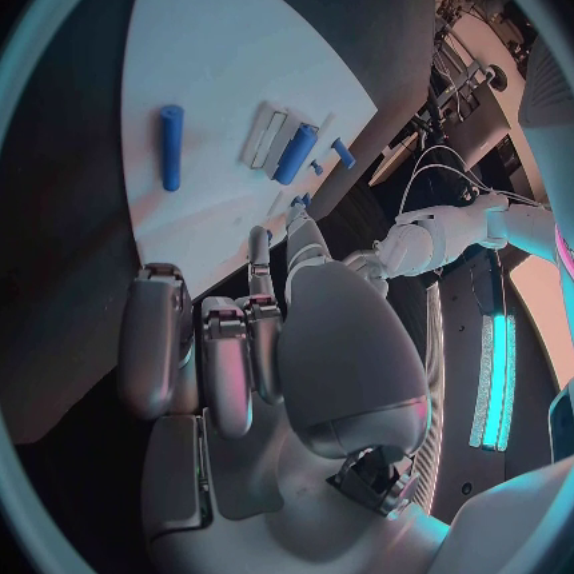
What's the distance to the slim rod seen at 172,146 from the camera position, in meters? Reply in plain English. 0.085m.
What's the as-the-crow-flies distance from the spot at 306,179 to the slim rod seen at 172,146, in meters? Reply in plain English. It's about 0.258m.
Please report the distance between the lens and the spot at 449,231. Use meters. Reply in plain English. Depth: 0.275m.
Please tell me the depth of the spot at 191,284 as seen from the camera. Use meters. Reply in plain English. Estimated at 0.296m.
